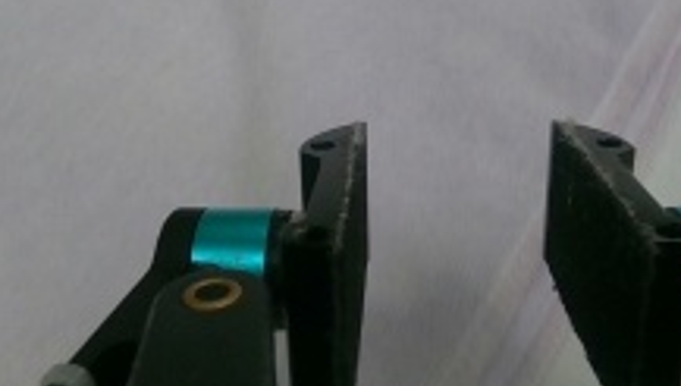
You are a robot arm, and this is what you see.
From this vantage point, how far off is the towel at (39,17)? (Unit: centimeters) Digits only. 20.2
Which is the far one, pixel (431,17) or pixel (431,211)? pixel (431,17)
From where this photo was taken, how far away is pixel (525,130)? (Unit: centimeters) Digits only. 15.6
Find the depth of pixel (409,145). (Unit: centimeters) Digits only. 15.8
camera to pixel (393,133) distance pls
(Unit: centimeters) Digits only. 16.1
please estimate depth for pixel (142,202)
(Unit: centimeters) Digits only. 16.0
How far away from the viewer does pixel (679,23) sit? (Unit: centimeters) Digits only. 16.7
